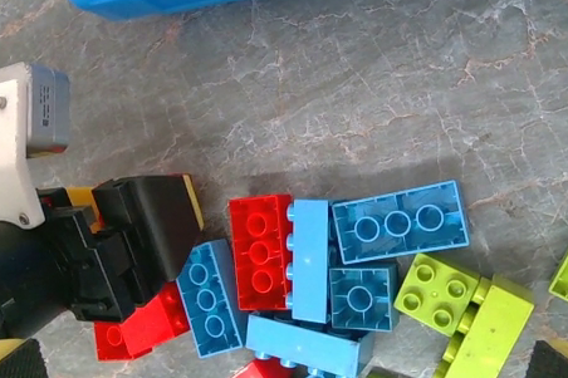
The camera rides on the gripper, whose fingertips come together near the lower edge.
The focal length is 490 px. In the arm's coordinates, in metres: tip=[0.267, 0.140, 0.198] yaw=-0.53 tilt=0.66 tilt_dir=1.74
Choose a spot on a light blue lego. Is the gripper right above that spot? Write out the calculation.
Light blue lego: at (206, 281)
Spot straight below the gripper: (433, 259)
Error right in the picture ~ -0.129 m
Error up in the picture ~ -0.020 m
Picture right, in the arm's axes = (cos(yaw), sin(yaw)) = (cos(-0.53), sin(-0.53)) = (0.863, -0.506)
Picture up, in the arm's axes = (-sin(yaw), cos(yaw)) = (0.506, 0.863)
Move = error right * picture right + error up * picture up = -0.129 * (0.863, -0.506) + (-0.020) * (0.506, 0.863) = (-0.121, 0.048) m
Goal = tip + move = (0.267, 0.140) + (-0.121, 0.048) = (0.146, 0.188) m
Distance to move = sqrt((-0.121)**2 + 0.048**2) = 0.130 m
Lined up (within 0.02 m)? 0.130 >= 0.02, so no
